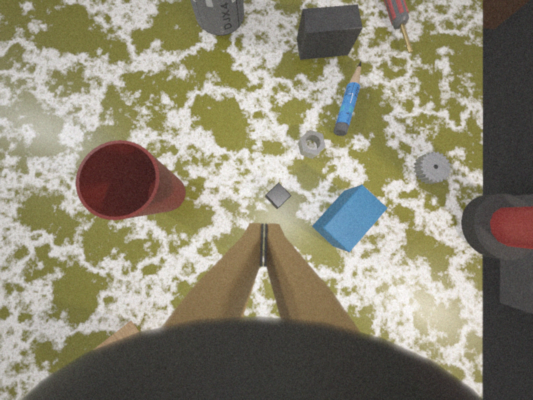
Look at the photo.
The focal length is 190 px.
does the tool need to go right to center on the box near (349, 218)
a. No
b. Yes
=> b
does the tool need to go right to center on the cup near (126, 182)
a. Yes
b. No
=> b
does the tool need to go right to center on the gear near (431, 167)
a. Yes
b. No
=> a
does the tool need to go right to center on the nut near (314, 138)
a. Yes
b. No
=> a
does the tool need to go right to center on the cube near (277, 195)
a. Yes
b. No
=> a
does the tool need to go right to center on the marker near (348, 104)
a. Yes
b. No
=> a
